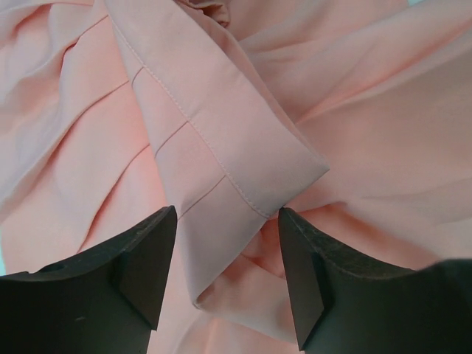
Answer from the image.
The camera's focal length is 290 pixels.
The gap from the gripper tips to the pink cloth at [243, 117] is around 50 millimetres.
